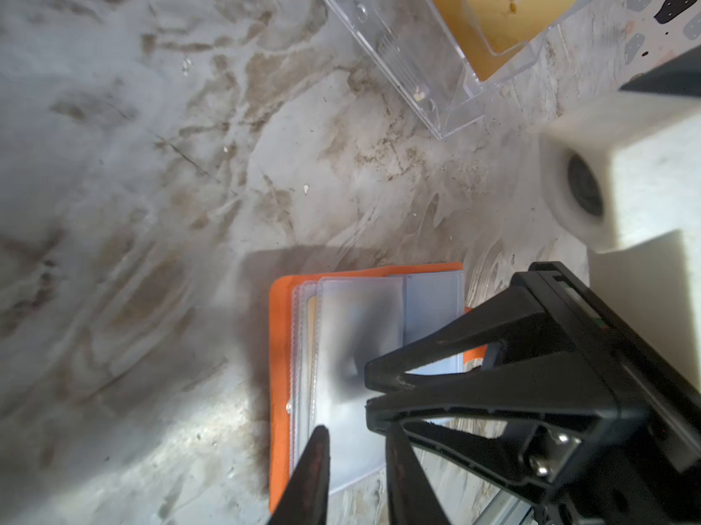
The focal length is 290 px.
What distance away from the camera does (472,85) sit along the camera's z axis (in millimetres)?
219

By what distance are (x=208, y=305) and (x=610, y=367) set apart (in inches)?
5.72

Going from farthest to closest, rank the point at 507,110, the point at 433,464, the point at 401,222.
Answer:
the point at 507,110 > the point at 433,464 > the point at 401,222

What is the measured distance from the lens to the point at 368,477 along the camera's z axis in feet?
0.553

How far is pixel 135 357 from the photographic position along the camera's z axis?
103 mm

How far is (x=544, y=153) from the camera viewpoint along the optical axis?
90 mm

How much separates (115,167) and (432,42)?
187 millimetres

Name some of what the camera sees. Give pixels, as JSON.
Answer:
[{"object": "clear rack", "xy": [420, 81]}]

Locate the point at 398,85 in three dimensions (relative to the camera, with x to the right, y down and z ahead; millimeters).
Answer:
(28, -95, 174)

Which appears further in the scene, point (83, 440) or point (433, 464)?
point (433, 464)

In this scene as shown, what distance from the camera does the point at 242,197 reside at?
0.124m

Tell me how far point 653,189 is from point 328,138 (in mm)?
121

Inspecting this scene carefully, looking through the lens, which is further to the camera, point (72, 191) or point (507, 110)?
point (507, 110)

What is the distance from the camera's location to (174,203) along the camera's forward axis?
109 millimetres

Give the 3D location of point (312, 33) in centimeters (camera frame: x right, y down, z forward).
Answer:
(-1.7, -9.8, 14.1)

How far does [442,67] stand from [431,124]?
0.127 ft

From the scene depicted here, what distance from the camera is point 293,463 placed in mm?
125

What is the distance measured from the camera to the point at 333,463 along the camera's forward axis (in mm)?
139
